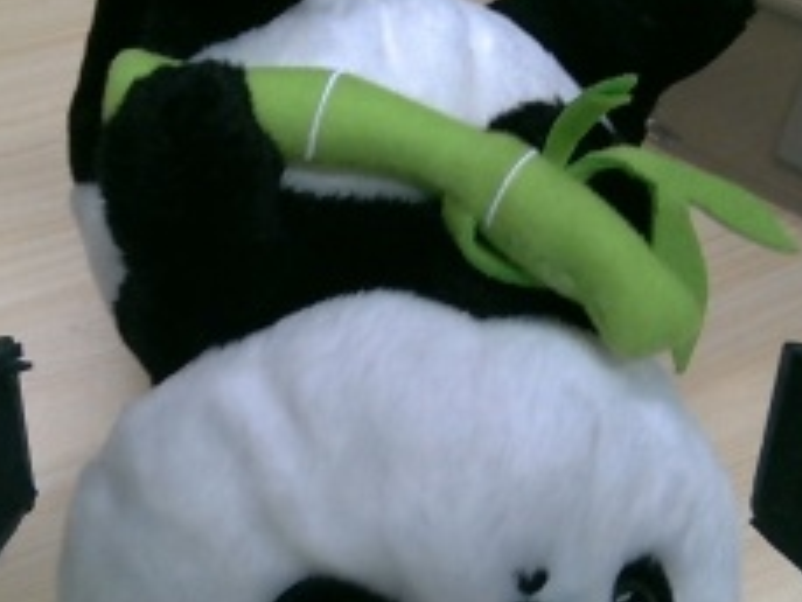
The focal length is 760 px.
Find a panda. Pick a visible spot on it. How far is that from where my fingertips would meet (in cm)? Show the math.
Where the fingertips would meet: at (386, 379), depth: about 11.4 cm
Panda: at (401, 540), depth: about 11.1 cm
Forward = object depth - fingertip depth = 11.1 - 11.4 = -0.3 cm
Right of the fingertips: about 0.2 cm
Down from the fingertips: about 2.4 cm
Total distance = sqrt(forward^2 + right^2 + down^2) = sqrt((-0.3)^2 + 0.2^2 + 2.4^2) = 2.4 cm
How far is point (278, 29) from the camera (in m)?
0.165
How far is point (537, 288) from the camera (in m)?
0.143
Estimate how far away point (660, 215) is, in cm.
13.3
